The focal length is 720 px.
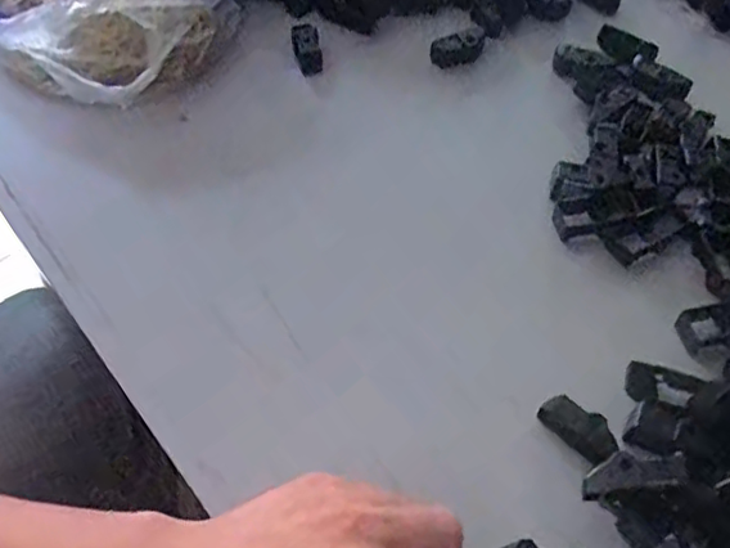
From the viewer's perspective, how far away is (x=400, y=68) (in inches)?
21.13

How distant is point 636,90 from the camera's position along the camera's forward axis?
51.7cm

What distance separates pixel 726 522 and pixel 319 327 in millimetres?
291

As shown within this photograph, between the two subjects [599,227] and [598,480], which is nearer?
[598,480]

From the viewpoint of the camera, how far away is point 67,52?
0.478m

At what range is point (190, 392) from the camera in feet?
1.634

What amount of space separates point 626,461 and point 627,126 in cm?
25.2

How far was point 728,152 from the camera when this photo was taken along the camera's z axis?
19.26 inches

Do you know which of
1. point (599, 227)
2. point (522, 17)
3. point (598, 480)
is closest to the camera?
point (598, 480)

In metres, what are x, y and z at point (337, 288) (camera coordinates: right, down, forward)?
(-0.020, 0.011, 0.530)

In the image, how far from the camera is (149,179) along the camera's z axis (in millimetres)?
486

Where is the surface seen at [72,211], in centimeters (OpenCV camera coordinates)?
(-19.6, -4.2, 47.8)

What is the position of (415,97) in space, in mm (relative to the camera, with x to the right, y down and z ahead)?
(38, -132, 533)

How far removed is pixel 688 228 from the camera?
1.500 feet

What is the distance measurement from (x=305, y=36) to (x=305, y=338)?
0.226 m

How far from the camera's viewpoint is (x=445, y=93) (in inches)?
21.21

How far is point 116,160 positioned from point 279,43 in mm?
149

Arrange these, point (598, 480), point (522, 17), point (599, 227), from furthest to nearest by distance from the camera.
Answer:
point (522, 17) → point (599, 227) → point (598, 480)

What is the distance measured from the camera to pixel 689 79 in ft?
1.749

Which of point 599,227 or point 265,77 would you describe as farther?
point 265,77

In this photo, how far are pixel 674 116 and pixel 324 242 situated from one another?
264 mm

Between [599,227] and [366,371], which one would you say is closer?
[599,227]

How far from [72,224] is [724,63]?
497mm
